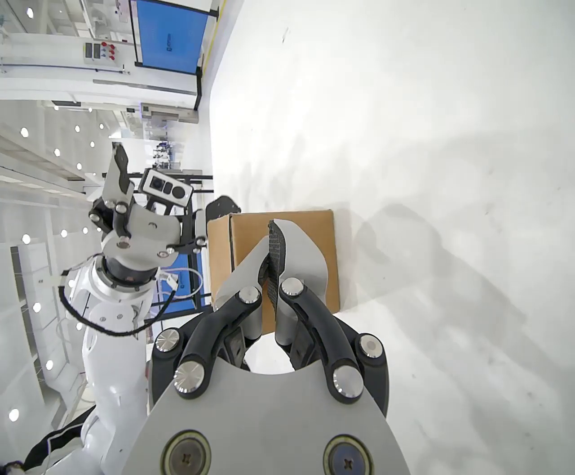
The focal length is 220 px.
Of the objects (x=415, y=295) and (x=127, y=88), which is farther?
(x=127, y=88)

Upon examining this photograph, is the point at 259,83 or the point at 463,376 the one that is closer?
the point at 463,376

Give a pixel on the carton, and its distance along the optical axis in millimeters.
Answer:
(245, 229), 156 millimeters

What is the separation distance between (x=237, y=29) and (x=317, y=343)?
0.45 meters

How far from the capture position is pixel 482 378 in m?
0.08

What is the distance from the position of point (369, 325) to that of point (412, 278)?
5.0cm

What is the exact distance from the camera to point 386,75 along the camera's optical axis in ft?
0.37

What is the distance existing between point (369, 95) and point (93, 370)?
16.01 inches

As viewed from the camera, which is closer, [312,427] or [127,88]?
[312,427]

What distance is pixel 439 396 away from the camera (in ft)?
0.33

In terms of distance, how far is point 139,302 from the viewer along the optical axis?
27.6 centimetres

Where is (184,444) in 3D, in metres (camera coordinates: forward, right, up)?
(0.044, -0.019, -0.047)

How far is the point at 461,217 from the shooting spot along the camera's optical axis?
3.46 inches

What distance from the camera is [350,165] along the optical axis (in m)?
0.15

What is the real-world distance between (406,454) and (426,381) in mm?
58

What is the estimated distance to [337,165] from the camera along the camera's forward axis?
158mm

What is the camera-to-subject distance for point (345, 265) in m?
0.16

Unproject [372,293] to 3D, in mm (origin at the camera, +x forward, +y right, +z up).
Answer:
(138, 65, -43)
